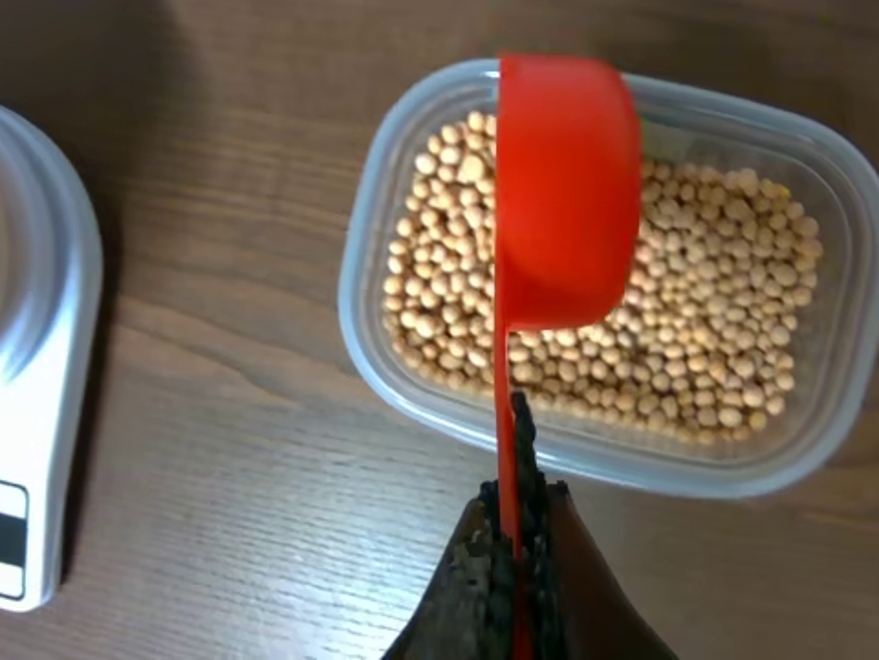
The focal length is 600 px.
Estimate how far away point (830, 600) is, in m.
0.24
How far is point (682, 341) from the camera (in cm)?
20.6
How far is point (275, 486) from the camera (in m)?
0.27
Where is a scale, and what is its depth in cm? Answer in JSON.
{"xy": [13, 277], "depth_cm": 22.9}
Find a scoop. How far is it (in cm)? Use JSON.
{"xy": [570, 140], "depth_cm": 11.2}
